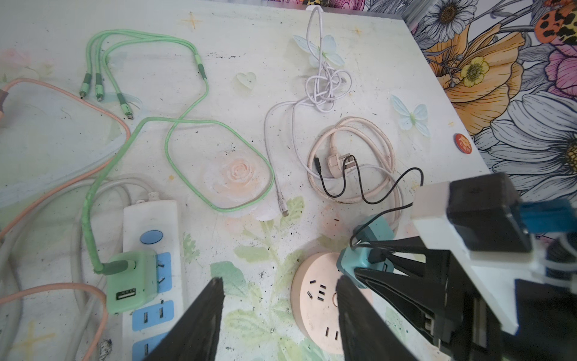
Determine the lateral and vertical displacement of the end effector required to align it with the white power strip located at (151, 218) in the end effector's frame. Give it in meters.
Left: 0.13 m, down: 0.05 m.
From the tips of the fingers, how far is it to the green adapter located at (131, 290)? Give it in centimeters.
13 cm.
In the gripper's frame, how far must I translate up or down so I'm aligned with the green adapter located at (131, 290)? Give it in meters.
Down: 0.06 m.
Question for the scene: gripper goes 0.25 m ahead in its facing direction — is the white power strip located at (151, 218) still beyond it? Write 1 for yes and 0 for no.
0
